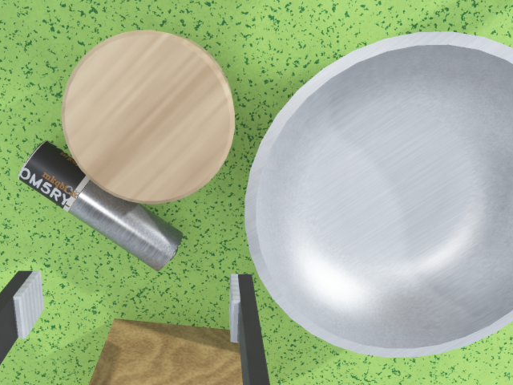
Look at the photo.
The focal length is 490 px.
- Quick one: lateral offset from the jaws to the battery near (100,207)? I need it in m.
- Left: 0.013 m
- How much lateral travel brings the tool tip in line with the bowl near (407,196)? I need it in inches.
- Right: 3.1 in
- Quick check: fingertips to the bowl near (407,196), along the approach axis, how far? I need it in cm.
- 3.0 cm
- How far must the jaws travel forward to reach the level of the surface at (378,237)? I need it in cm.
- 3.0 cm
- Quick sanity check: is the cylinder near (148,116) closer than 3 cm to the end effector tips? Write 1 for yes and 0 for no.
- 0
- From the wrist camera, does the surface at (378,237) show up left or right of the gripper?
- Right
